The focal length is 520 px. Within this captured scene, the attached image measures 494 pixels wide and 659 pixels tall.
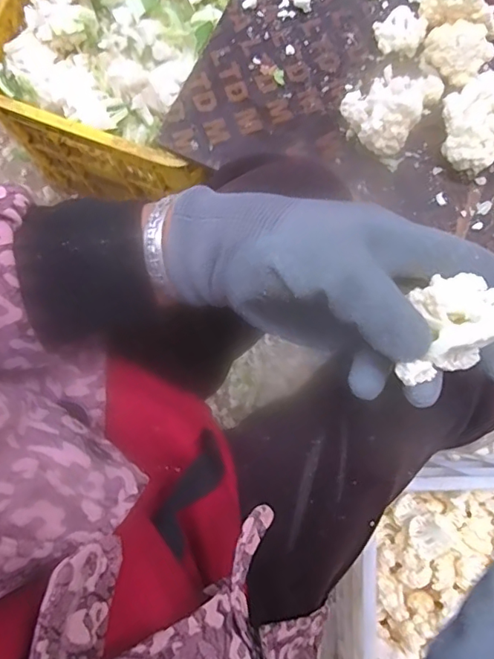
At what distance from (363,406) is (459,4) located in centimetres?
54.7

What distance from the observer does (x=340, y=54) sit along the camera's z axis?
704 mm

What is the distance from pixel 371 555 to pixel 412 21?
673 mm

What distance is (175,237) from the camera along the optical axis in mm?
282

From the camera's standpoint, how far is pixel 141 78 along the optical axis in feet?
2.602

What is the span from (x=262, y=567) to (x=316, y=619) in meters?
0.084

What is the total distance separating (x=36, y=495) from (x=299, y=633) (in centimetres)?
27.8

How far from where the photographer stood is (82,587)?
211 millimetres

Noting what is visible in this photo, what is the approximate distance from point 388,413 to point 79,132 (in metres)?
0.559

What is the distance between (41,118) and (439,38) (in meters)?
0.543

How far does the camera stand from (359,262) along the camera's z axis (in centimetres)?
24.2

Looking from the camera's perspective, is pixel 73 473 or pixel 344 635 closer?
pixel 73 473

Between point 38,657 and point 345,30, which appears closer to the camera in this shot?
point 38,657

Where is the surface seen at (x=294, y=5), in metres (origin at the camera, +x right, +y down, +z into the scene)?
(0.065, -0.444, 0.713)

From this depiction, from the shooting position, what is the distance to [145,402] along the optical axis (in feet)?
1.309

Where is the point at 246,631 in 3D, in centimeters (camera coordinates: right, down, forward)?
(0.0, 17.2, 30.3)

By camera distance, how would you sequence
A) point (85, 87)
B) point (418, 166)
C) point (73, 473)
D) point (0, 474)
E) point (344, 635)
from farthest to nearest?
point (344, 635)
point (85, 87)
point (418, 166)
point (73, 473)
point (0, 474)

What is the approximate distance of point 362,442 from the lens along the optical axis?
41.8 centimetres

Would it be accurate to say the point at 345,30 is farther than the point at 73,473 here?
Yes

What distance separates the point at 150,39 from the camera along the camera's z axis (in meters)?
0.800

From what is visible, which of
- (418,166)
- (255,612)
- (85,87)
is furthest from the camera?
(85,87)

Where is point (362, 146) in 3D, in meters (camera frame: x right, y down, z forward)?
(0.151, -0.239, 0.677)

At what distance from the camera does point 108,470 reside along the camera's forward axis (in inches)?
11.09
